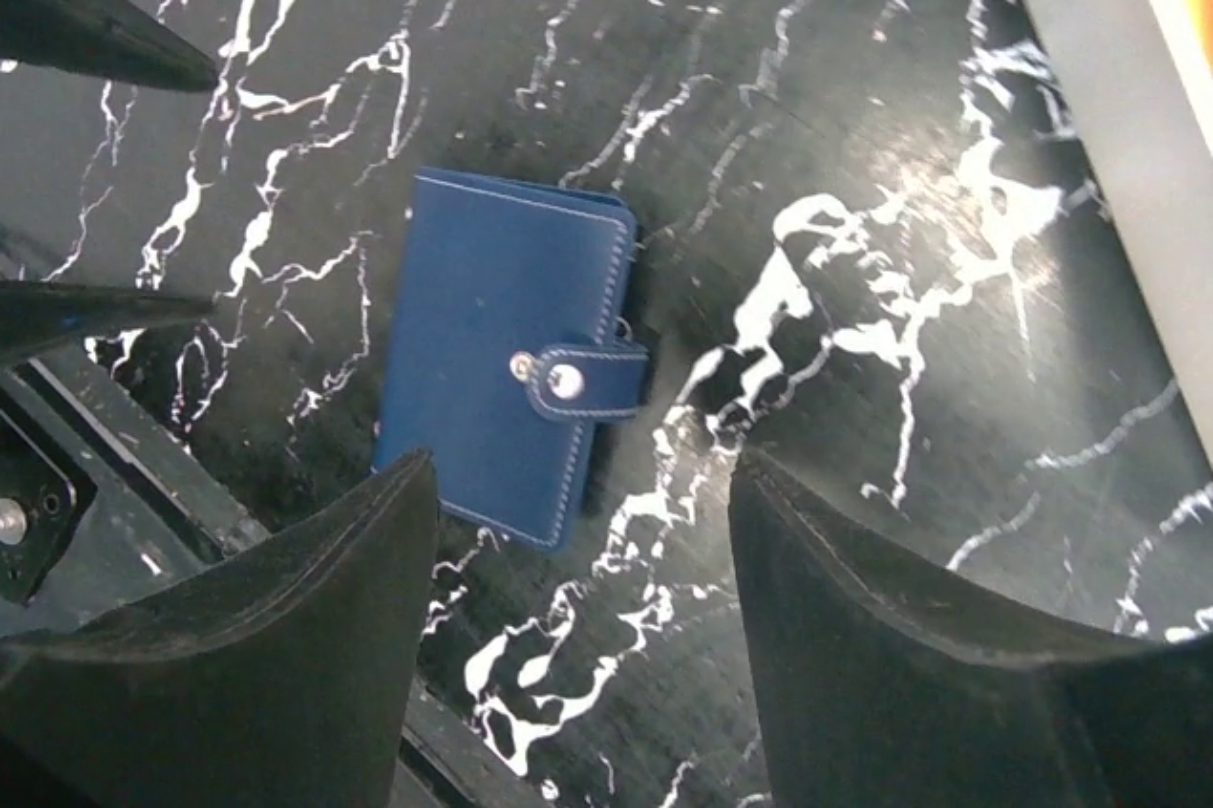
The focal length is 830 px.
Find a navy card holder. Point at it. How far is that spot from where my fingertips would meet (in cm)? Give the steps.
Where the fingertips would meet: pixel (547, 456), depth ≈ 14.9 cm
Navy card holder: pixel (514, 369), depth ≈ 25.0 cm
Ahead = object depth - fingertip depth = 25.0 - 14.9 = 10.1 cm
Right of the fingertips ≈ -1.5 cm
Down from the fingertips ≈ -1.4 cm
Straight-line distance = sqrt(ahead^2 + right^2 + down^2) = sqrt(10.1^2 + (-1.5)^2 + (-1.4)^2) = 10.3 cm
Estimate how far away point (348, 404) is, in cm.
29.5
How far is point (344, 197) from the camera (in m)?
0.29
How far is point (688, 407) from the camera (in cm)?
25.6
